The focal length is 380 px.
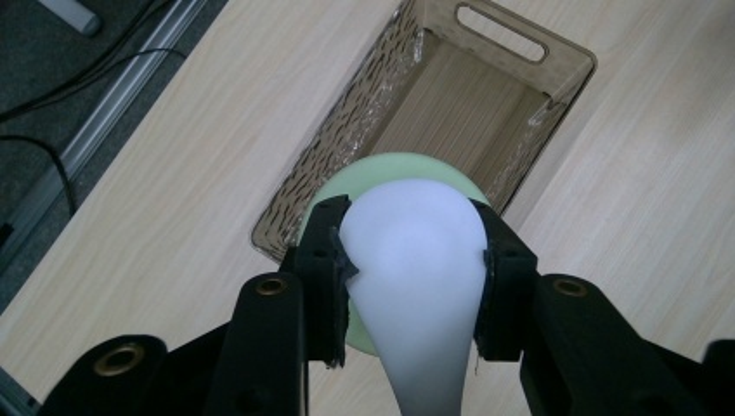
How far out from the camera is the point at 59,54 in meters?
1.154

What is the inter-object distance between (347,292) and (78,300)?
0.425 m

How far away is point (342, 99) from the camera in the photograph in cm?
30.0

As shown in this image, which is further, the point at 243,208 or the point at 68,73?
the point at 68,73

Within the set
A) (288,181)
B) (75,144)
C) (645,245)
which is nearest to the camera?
(288,181)

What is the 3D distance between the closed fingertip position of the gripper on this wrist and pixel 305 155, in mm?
201

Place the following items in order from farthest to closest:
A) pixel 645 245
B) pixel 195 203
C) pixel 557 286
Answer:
1. pixel 195 203
2. pixel 645 245
3. pixel 557 286

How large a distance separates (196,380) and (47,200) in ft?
4.548

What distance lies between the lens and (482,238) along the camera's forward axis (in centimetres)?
8.6

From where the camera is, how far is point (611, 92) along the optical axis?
351mm

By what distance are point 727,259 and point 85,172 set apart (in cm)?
139.4

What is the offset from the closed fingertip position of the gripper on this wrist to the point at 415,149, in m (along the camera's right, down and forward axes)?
(0.036, -0.064, 0.248)

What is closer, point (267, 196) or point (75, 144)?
point (267, 196)

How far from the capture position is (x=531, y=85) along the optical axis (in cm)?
35.6

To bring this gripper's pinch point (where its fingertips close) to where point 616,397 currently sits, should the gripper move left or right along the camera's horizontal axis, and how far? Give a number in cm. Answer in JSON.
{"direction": "right", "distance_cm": 2.1}

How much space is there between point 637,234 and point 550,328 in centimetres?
34.4

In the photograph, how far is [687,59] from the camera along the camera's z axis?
34.8 centimetres

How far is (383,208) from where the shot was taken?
89mm

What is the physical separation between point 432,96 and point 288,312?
13.20 inches

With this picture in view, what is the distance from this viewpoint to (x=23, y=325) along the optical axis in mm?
389

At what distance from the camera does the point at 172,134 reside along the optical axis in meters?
0.394

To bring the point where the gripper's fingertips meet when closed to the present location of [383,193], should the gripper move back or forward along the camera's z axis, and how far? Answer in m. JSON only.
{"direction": "back", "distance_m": 0.022}

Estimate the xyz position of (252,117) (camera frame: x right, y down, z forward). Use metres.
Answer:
(-0.119, -0.094, 0.386)

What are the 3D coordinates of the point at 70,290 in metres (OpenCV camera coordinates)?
(-0.309, 0.085, 0.388)

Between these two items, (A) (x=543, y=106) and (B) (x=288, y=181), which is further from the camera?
(A) (x=543, y=106)

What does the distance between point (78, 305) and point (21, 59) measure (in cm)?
123.9

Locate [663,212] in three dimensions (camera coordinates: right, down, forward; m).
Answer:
(0.265, 0.004, 0.334)
